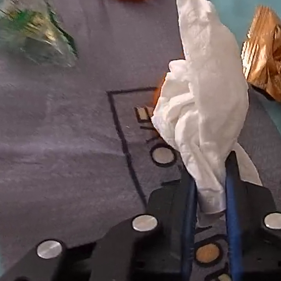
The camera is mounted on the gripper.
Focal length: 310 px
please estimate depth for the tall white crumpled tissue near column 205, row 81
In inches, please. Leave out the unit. 4.2
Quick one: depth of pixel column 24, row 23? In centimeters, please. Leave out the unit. 17.8
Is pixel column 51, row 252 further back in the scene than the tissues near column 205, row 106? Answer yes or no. no
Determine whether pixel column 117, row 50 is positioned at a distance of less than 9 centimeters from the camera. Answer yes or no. no
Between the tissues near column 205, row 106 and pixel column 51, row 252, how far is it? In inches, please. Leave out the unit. 2.8
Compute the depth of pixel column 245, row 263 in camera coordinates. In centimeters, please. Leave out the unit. 7.0
